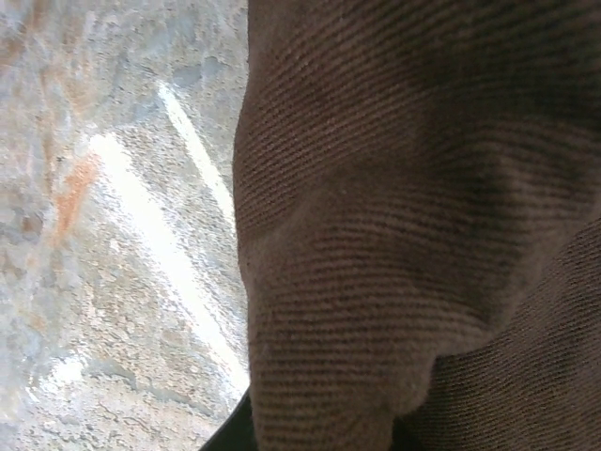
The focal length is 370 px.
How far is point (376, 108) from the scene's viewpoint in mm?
66

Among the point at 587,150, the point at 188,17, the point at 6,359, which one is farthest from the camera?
the point at 6,359

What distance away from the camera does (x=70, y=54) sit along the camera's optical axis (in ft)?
0.330

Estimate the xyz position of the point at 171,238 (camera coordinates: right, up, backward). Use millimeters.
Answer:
(-39, -3, -109)

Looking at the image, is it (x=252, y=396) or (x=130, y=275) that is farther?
(x=130, y=275)

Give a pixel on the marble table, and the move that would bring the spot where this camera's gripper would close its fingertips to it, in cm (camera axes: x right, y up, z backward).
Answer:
(113,235), offset (-5.9, 3.2, -1.4)

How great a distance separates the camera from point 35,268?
4.42 inches

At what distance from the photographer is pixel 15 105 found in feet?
0.340

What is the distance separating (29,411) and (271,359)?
112mm

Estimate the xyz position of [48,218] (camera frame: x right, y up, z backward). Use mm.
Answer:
(-77, 2, -109)

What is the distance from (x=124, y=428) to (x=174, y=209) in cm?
7.6

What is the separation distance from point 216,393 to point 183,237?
0.051m

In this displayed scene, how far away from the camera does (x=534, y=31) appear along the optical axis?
0.053 metres

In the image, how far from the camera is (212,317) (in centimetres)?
11.2

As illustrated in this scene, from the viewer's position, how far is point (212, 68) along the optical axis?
10.0 centimetres

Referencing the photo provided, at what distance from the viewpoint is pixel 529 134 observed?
0.054 metres

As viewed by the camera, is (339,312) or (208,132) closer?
(339,312)
